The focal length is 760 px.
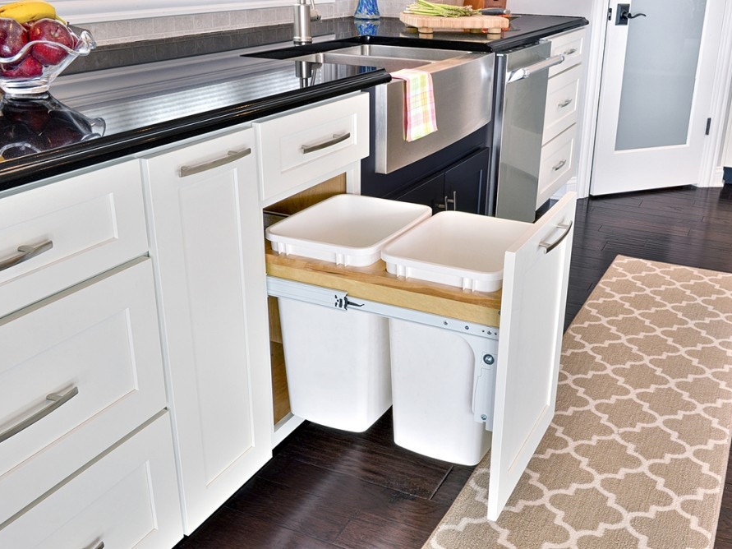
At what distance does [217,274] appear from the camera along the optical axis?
1.44m

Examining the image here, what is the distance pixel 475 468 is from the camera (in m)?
1.87

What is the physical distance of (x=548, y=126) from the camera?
10.7 ft

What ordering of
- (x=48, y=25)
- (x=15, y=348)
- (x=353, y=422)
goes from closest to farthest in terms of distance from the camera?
(x=15, y=348)
(x=48, y=25)
(x=353, y=422)

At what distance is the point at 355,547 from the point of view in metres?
1.60

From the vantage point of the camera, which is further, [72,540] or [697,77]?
[697,77]

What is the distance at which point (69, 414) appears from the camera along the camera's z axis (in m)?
1.17

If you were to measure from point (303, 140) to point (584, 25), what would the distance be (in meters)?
2.26

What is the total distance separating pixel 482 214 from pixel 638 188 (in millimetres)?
1777

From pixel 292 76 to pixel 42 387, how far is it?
0.92 meters

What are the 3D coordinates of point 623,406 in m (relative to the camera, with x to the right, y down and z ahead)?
(0.72, 0.37, 2.13)

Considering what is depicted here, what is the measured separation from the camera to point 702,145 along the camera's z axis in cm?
421

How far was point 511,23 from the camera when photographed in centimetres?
326

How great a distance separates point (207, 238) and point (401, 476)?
0.80 m

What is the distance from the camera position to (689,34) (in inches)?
157

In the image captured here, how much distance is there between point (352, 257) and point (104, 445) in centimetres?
59

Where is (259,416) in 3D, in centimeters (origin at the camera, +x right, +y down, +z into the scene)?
(-23, 31, 167)

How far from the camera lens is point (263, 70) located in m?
1.82

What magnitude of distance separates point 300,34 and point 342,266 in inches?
46.2

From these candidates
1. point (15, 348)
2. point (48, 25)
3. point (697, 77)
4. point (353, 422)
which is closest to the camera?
point (15, 348)

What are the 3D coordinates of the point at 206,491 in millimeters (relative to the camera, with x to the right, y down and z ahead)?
(-321, 436, 1535)

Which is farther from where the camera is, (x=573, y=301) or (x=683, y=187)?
(x=683, y=187)

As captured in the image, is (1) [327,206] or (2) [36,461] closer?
(2) [36,461]
